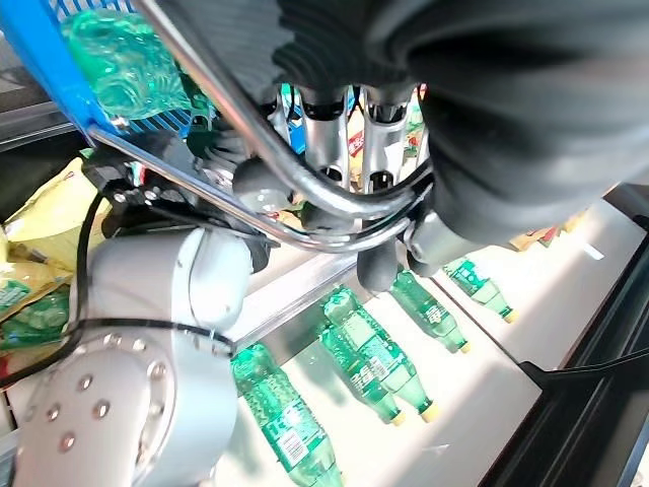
> Please tell me the depth of the spot at (177, 233) as seen from the camera.
Options: 764 mm | 175 mm | 287 mm | 468 mm
175 mm
> Please tell me the depth of the spot at (284, 228) as seen from the camera.
Options: 117 mm | 62 mm | 416 mm | 221 mm
117 mm
> Please tell me the depth of the spot at (280, 185) as seen from the camera.
Options: 114 mm | 66 mm | 195 mm
114 mm
> Please tell me the depth of the spot at (367, 361) as seen from the camera.
Options: 394 mm | 187 mm
394 mm
> Please tell me the depth of the spot at (336, 294) as seen from the camera.
Options: 224 mm | 890 mm | 446 mm
446 mm
> Please tell me the depth of the spot at (404, 379) as seen from the camera.
Options: 1304 mm | 376 mm | 700 mm | 2430 mm
376 mm
> Camera-to-spot at (30, 412) range?
Options: 65 mm | 31 mm | 281 mm | 135 mm
135 mm
